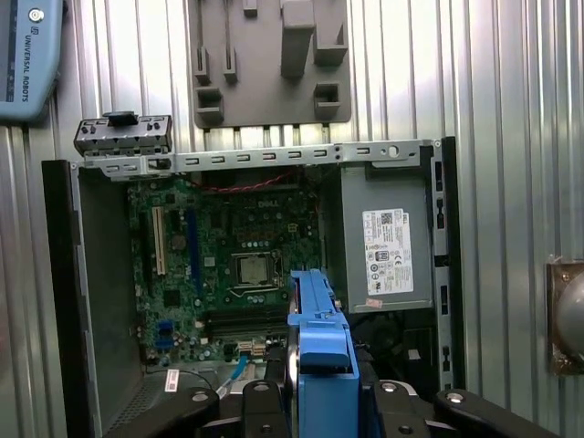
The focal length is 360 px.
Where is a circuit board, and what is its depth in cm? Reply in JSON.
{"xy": [215, 255], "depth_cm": 46.6}
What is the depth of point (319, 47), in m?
0.435
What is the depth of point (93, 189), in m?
0.348
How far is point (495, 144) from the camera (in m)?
0.492
